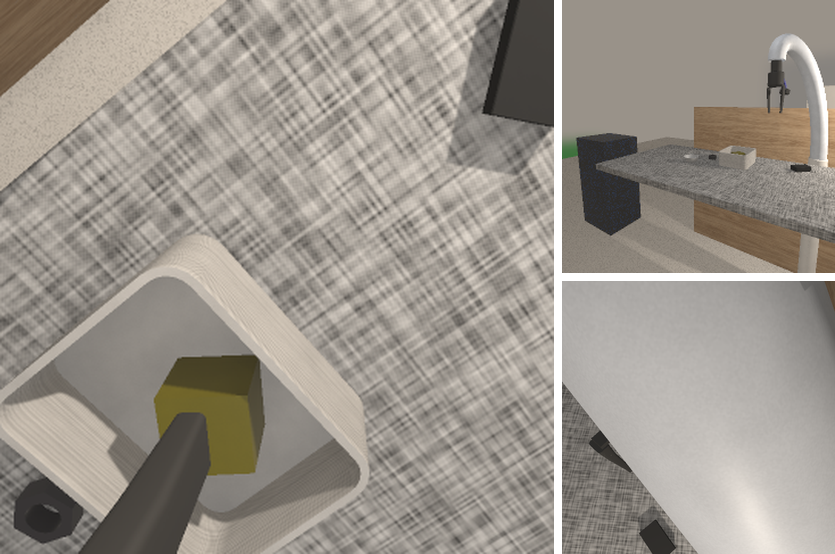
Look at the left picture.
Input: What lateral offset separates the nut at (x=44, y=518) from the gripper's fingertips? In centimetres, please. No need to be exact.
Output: left: 23
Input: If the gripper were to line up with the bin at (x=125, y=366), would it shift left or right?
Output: left
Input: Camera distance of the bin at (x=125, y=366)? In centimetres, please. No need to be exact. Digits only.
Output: 38
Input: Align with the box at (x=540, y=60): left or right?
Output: right
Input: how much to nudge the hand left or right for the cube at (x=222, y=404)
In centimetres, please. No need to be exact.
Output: left: 9
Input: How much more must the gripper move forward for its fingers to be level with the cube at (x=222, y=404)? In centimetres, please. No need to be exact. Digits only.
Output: 20
